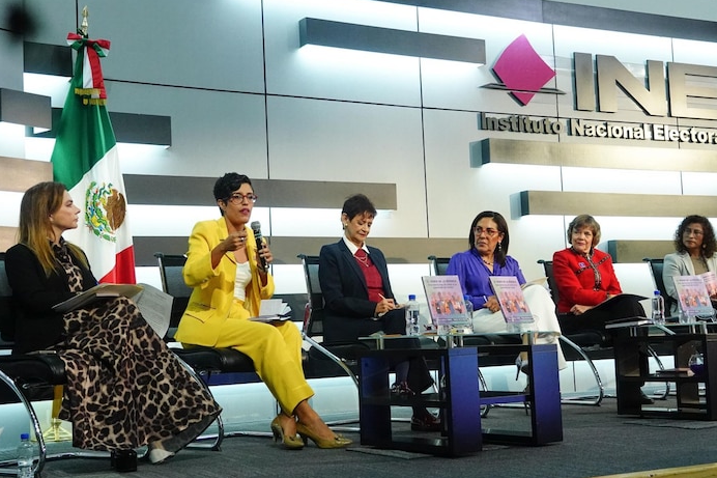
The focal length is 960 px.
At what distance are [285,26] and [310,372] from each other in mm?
2185

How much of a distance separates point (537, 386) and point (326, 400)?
2.35m

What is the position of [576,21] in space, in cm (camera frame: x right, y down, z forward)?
(162, -162, 710)

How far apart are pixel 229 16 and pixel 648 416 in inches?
133

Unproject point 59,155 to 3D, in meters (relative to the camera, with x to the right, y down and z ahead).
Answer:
(-1.53, -0.43, 4.92)

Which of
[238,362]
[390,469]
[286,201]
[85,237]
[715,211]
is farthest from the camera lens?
[715,211]

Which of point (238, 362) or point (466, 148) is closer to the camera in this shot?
point (238, 362)

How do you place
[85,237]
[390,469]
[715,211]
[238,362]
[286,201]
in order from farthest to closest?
[715,211] > [286,201] > [85,237] > [238,362] > [390,469]

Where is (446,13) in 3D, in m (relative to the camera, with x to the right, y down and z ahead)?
(0.61, -1.58, 6.72)

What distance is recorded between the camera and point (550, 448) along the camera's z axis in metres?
3.68

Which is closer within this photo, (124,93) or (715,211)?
(124,93)

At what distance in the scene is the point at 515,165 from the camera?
267 inches

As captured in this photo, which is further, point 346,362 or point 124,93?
point 124,93

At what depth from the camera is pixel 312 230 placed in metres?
6.06

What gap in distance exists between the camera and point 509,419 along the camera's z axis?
5080 mm

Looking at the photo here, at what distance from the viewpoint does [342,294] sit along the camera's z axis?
4815 millimetres

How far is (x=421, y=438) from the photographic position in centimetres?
392

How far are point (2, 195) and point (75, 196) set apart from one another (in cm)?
46

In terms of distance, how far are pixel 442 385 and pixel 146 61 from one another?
298 centimetres

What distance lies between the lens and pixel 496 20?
6.89 meters

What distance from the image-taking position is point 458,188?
6.53 meters

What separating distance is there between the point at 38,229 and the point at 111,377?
2.26 ft

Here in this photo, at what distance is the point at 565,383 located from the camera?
6.75 m
